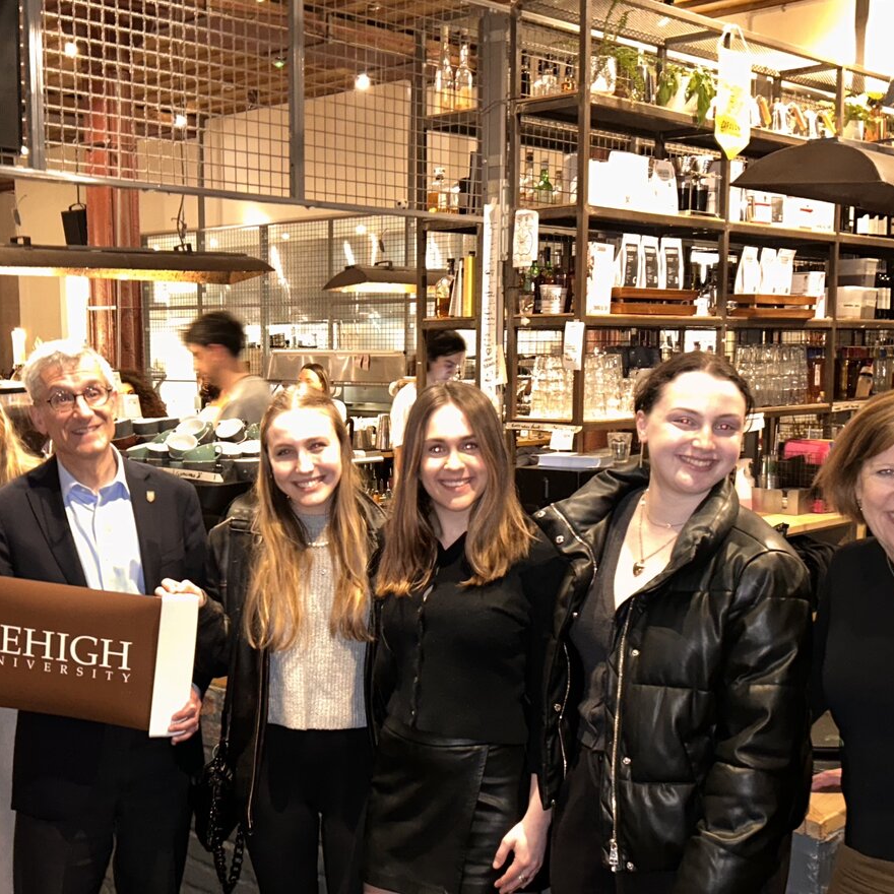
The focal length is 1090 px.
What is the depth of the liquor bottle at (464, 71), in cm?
502.3
